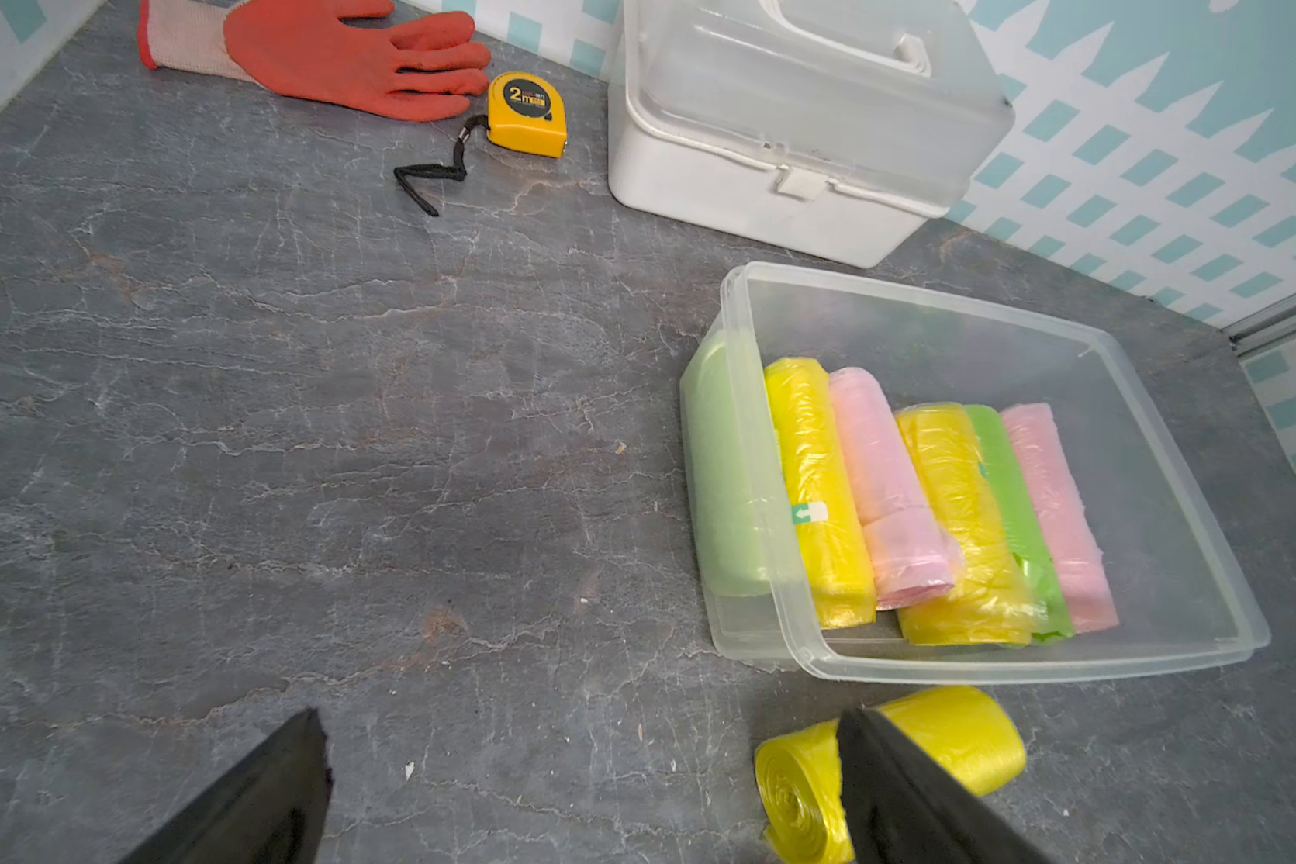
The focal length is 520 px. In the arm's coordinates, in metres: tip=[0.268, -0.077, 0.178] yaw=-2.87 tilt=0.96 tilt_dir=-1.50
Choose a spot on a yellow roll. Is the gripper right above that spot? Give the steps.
Yellow roll: at (830, 534)
Where the gripper would land: (479, 737)
Error right in the image ~ 0.174 m
Error up in the image ~ 0.089 m
Image right, in the arm's axes = (cos(yaw), sin(yaw)) = (cos(-2.87), sin(-2.87)) = (-0.963, -0.268)
Image up, in the arm's axes = (-sin(yaw), cos(yaw)) = (0.268, -0.963)
Move = error right * image right + error up * image up = 0.174 * (-0.963, -0.268) + 0.089 * (0.268, -0.963) = (-0.144, -0.132) m
New position = tip + move = (0.268, -0.077) + (-0.144, -0.132) = (0.124, -0.209) m
Length of the move = sqrt((-0.144)**2 + (-0.132)**2) = 0.195 m
Lined up (within 0.02 m)? 0.195 >= 0.02, so no
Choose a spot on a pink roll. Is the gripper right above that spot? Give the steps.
Pink roll: at (1027, 418)
Where the gripper would land: (479, 737)
Error right in the image ~ 0.363 m
Error up in the image ~ 0.183 m
Image right, in the arm's axes = (cos(yaw), sin(yaw)) = (cos(-2.87), sin(-2.87)) = (-0.963, -0.268)
Image up, in the arm's axes = (-sin(yaw), cos(yaw)) = (0.268, -0.963)
Move = error right * image right + error up * image up = 0.363 * (-0.963, -0.268) + 0.183 * (0.268, -0.963) = (-0.301, -0.274) m
New position = tip + move = (0.268, -0.077) + (-0.301, -0.274) = (-0.033, -0.351) m
Length of the move = sqrt((-0.301)**2 + (-0.274)**2) = 0.407 m
Lined up (within 0.02 m)? 0.407 >= 0.02, so no
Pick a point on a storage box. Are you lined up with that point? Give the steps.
Storage box: at (944, 347)
Where the gripper would land: (479, 737)
Error right in the image ~ 0.279 m
Error up in the image ~ 0.211 m
Image right, in the arm's axes = (cos(yaw), sin(yaw)) = (cos(-2.87), sin(-2.87)) = (-0.963, -0.268)
Image up, in the arm's axes = (-sin(yaw), cos(yaw)) = (0.268, -0.963)
Move = error right * image right + error up * image up = 0.279 * (-0.963, -0.268) + 0.211 * (0.268, -0.963) = (-0.212, -0.278) m
New position = tip + move = (0.268, -0.077) + (-0.212, -0.278) = (0.056, -0.355) m
Length of the move = sqrt((-0.212)**2 + (-0.278)**2) = 0.350 m
Lined up (within 0.02 m)? 0.350 >= 0.02, so no
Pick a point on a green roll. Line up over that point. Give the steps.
Green roll: at (1000, 467)
Where the gripper would land: (479, 737)
Error right in the image ~ 0.317 m
Error up in the image ~ 0.142 m
Image right, in the arm's axes = (cos(yaw), sin(yaw)) = (cos(-2.87), sin(-2.87)) = (-0.963, -0.268)
Image up, in the arm's axes = (-sin(yaw), cos(yaw)) = (0.268, -0.963)
Move = error right * image right + error up * image up = 0.317 * (-0.963, -0.268) + 0.142 * (0.268, -0.963) = (-0.267, -0.222) m
New position = tip + move = (0.268, -0.077) + (-0.267, -0.222) = (0.001, -0.299) m
Length of the move = sqrt((-0.267)**2 + (-0.222)**2) = 0.347 m
Lined up already (within 0.02 m)? 0.347 >= 0.02, so no
